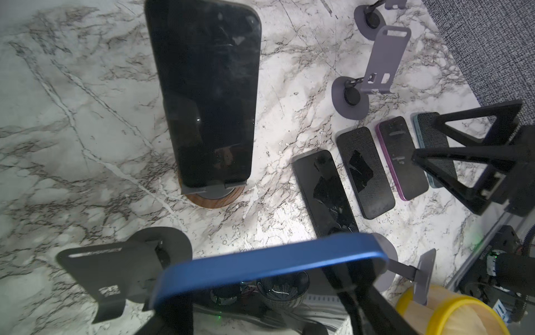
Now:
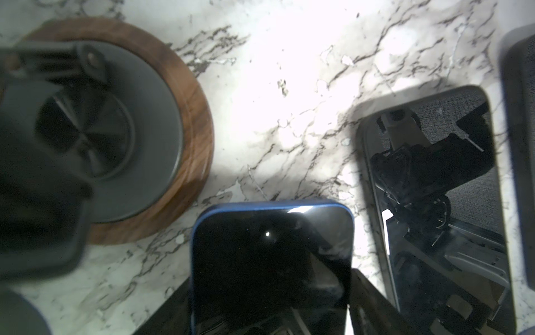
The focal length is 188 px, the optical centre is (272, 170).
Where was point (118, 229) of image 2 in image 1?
[222, 200]
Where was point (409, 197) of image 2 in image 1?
[312, 185]
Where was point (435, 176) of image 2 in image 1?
[319, 177]
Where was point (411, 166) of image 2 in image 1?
[311, 175]
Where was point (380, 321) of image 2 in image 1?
on the gripper
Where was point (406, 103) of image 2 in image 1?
[306, 156]
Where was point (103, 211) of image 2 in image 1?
[218, 194]
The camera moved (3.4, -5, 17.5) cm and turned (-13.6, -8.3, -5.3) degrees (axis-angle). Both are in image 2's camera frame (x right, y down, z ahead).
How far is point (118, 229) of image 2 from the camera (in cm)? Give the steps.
Same point in image 1: (222, 200)
Lens distortion: small
With the camera's turn undone = (222, 200) rotated by (13.6, 8.3, 5.3) degrees = (250, 152)
Parallax in x = 250 - 118 = 132 px
Pixels from centre = 250 - 272 = -22 px
Depth = (focal length * move right - pixels from centre * move ahead) / parallax = (188 * 3.4 - (-22) * 17.5) / 132 = (639.2 - (-385)) / 132 = 1024.2 / 132 = 7.8 cm
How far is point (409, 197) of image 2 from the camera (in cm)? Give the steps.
Same point in image 1: (312, 185)
Lens distortion: small
With the camera's turn undone = (312, 185) rotated by (13.6, 8.3, 5.3) degrees = (343, 145)
Parallax in x = 343 - 409 = -66 px
Pixels from centre = 343 - 272 = 71 px
Depth = (focal length * move right - pixels from centre * move ahead) / parallax = (188 * 3.4 - 71 * 17.5) / (-66) = (639.2 - 1242.5) / (-66) = -603.3 / (-66) = 9.1 cm
